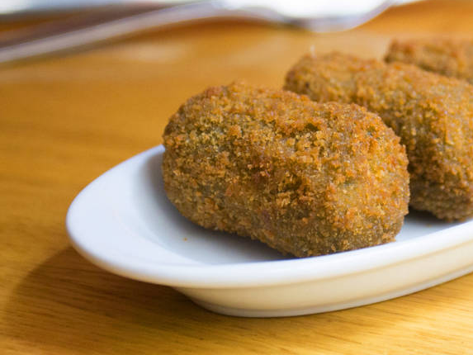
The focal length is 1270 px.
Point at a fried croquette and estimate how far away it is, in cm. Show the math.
Pixel: (286, 170)
Opposite edges: (164, 144), (409, 196)
Size in the image = √((409 − 164)² + (196 − 144)²) = 250 px
Actual size ≈ 6.4 cm
Depth = focal length × actual size / size in the image = 1270 × 6.4 / 250 = 32.5 cm
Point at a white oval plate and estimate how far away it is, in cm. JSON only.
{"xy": [335, 280], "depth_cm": 30.3}
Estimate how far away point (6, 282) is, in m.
0.337
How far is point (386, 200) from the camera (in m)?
0.321
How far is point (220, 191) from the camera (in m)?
0.328
